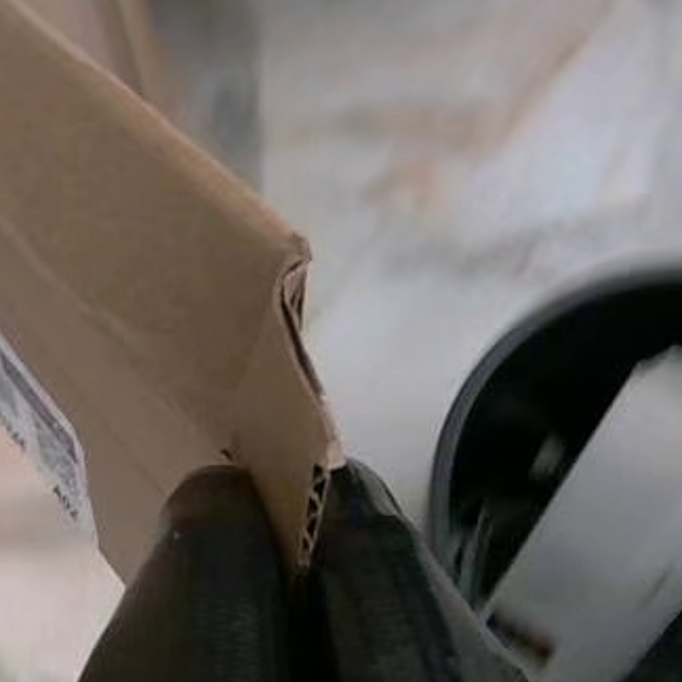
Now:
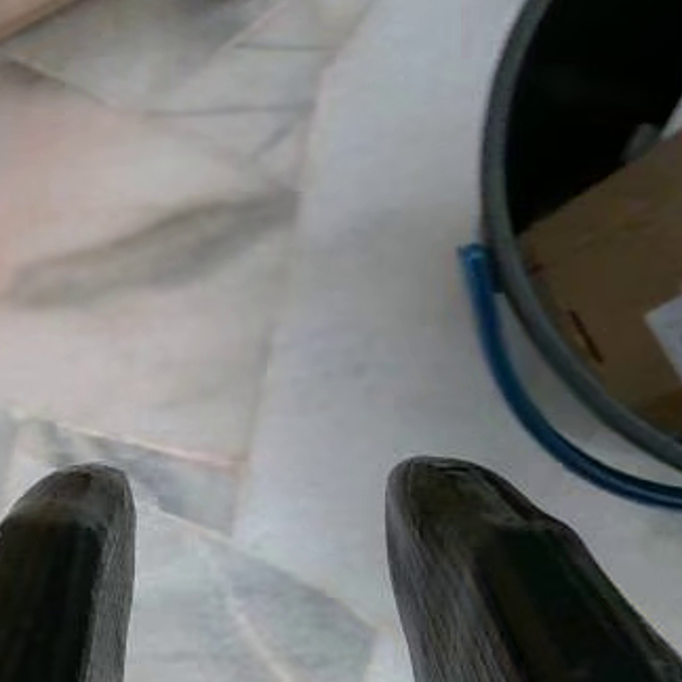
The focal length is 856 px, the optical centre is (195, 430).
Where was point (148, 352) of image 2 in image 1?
[98, 597]
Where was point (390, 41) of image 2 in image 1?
[331, 337]
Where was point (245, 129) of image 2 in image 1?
hidden
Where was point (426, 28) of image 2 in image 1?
[362, 330]
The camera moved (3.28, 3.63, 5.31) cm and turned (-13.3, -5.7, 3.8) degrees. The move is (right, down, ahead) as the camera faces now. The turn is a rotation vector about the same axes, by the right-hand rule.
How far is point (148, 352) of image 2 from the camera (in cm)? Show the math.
Same point in image 1: (98, 597)
Lens distortion: small
Without the rotation = (98, 597) rotated by (13.3, 5.7, -3.8) degrees = (189, 399)
Shift in y = 399 - 352 = 47 px
Pixels from centre = 399 - 430 = -31 px
Depth = (focal length * move down - pixels from centre * move ahead) / shift = (856 * 3.63 - (-31) * 5.31) / 47 = (3107.28 - (-164.61)) / 47 = 3271.89 / 47 = 69.6 cm
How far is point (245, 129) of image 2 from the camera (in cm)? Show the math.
Same point in image 1: hidden, so can't triangulate
Estimated depth ≈ 68.4 cm
